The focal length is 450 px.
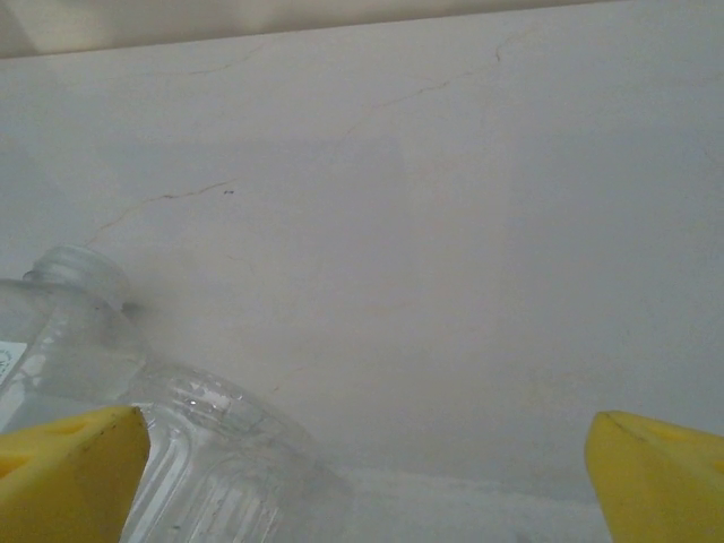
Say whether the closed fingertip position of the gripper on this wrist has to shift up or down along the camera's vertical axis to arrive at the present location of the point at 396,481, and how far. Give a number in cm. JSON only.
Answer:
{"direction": "down", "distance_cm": 4.1}

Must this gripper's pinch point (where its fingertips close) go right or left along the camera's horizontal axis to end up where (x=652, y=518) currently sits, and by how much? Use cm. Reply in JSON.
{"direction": "right", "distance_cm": 4.8}

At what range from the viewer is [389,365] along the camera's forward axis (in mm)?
186

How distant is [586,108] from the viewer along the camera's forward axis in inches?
10.72

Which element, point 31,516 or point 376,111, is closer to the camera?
point 31,516

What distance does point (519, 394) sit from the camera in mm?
170

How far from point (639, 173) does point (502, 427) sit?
6.27 inches

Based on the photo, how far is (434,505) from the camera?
5.93 inches

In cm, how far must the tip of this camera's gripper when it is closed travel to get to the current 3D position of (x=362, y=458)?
7.9

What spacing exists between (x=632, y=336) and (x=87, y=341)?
212 mm

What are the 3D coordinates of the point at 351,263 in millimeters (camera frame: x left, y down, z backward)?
(4, -4, -225)

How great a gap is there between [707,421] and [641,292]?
5.6 cm

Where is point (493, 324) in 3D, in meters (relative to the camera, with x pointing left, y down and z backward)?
(-0.057, 0.022, -0.190)

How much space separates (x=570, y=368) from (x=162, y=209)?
0.800 feet

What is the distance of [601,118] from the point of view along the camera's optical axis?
264 mm

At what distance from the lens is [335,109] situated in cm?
31.8

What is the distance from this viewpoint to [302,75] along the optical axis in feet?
1.173

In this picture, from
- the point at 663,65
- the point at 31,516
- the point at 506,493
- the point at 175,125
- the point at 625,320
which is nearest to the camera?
the point at 31,516

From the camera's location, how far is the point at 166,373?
5.33 inches

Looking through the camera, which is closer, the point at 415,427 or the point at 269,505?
the point at 269,505

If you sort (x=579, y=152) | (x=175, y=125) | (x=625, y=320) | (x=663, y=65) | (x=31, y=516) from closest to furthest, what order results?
(x=31, y=516), (x=625, y=320), (x=579, y=152), (x=663, y=65), (x=175, y=125)

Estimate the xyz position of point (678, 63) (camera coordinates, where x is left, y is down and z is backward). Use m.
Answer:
(-0.206, -0.134, -0.285)

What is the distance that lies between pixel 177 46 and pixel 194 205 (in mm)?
254

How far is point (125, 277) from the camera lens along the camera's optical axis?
21.7 centimetres

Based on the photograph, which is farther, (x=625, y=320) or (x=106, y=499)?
(x=625, y=320)

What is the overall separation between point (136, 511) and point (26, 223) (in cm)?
26.3

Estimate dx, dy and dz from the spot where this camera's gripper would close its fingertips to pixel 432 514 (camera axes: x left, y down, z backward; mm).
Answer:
(-23, 48, -55)
